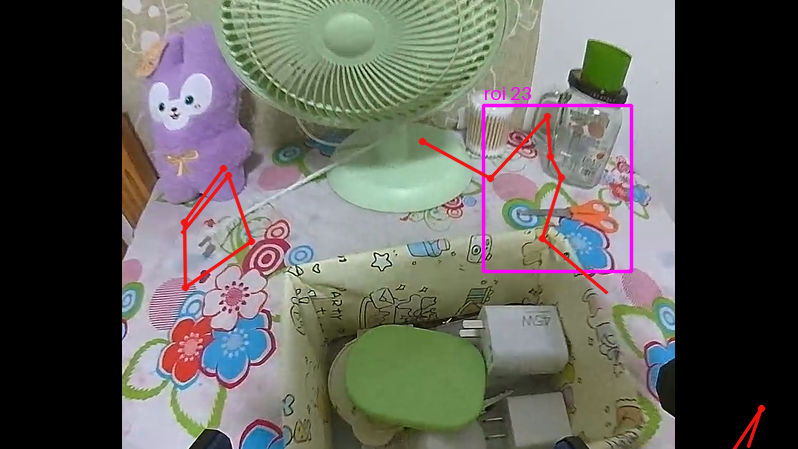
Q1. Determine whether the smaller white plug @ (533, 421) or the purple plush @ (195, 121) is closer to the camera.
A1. The smaller white plug.

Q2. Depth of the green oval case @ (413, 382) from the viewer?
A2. ~222 millimetres.

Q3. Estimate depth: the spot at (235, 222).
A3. ~415 millimetres.

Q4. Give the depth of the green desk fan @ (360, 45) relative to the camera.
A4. ~246 millimetres.

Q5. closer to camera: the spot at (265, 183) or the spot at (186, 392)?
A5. The spot at (186, 392).

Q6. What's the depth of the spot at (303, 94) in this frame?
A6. ~288 millimetres.

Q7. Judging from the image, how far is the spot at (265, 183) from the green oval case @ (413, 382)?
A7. ~340 millimetres.

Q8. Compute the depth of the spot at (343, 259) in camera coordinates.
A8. ~242 millimetres.

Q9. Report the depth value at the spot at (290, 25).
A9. ~235 millimetres.

